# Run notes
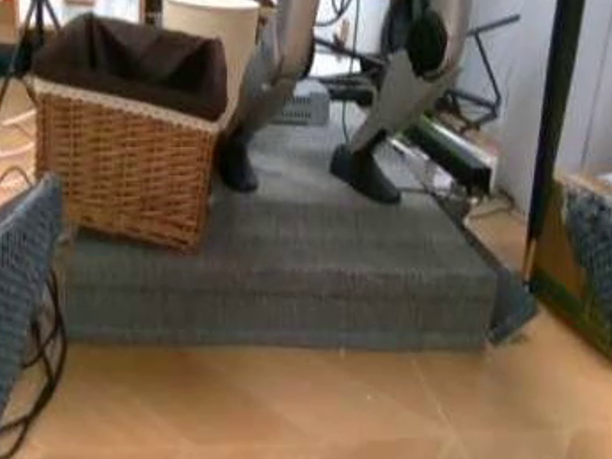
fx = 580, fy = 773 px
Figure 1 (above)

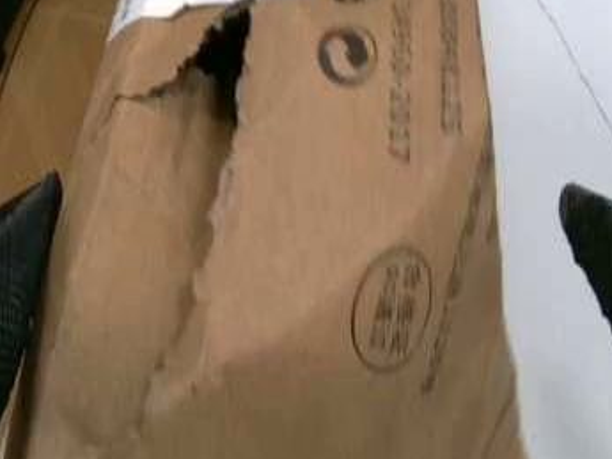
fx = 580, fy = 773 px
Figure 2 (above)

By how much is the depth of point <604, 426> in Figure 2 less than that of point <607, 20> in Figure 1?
118 cm.

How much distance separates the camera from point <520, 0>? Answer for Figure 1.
192 cm.

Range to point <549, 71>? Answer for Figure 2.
21 cm.

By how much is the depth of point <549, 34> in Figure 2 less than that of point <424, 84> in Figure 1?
95 cm.

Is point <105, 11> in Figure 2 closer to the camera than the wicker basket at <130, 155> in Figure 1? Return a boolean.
False

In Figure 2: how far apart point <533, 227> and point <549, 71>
5 cm.

